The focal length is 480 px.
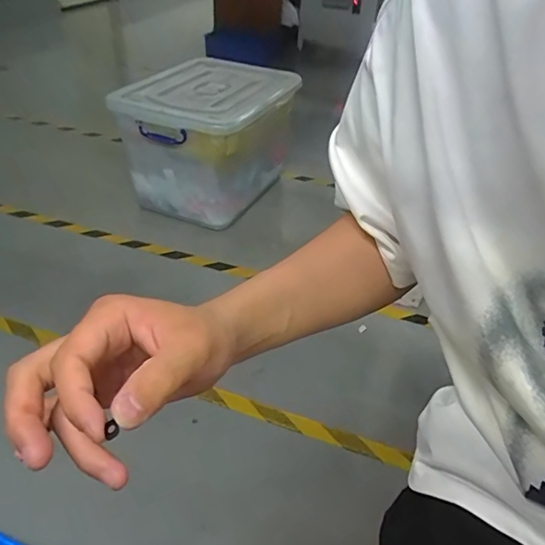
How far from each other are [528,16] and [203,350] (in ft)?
0.738

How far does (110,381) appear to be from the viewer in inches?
11.18

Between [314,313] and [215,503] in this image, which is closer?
[314,313]

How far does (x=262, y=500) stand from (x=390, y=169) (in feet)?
2.998

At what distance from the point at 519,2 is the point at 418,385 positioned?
1.192 meters

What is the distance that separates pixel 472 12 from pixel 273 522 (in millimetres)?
1022

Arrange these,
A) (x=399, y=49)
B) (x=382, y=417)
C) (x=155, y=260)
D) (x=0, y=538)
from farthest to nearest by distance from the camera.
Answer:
(x=155, y=260), (x=382, y=417), (x=0, y=538), (x=399, y=49)

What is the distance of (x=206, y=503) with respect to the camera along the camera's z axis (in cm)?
100.3

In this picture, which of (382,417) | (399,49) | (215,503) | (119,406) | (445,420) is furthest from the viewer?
(382,417)

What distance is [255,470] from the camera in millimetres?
1060

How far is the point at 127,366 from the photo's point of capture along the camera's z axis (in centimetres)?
28.9

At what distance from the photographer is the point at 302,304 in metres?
0.371

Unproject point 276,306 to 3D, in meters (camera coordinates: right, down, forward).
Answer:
(0.003, 0.026, 0.353)

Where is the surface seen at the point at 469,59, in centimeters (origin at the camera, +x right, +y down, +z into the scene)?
(10.3, -11.1, 24.7)

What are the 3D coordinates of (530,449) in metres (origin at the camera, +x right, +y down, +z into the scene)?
(0.160, 0.110, 0.295)

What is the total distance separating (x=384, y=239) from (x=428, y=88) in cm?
15.0

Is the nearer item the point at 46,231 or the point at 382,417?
the point at 382,417

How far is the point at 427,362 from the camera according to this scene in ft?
4.254

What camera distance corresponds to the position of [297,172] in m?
2.063

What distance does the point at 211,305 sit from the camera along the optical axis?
318 mm

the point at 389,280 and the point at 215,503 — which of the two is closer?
the point at 389,280

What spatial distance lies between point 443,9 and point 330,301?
219 millimetres

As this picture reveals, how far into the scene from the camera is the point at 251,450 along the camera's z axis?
107.5 centimetres
